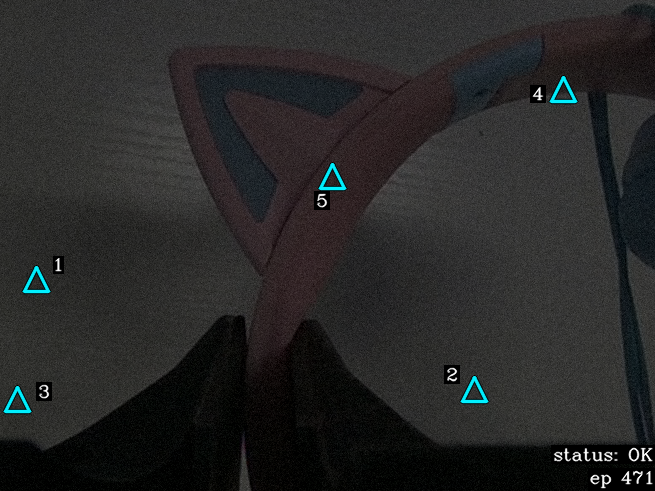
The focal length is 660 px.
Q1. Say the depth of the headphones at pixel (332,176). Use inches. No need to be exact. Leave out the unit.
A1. 5

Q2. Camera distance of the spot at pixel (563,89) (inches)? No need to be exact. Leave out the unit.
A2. 6

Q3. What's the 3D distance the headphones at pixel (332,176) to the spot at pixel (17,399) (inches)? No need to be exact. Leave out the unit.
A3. 6

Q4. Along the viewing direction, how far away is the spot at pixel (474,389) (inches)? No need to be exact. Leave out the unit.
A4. 11

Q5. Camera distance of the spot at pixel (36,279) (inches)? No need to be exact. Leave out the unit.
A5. 9

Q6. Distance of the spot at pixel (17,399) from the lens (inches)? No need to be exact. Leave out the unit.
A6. 8

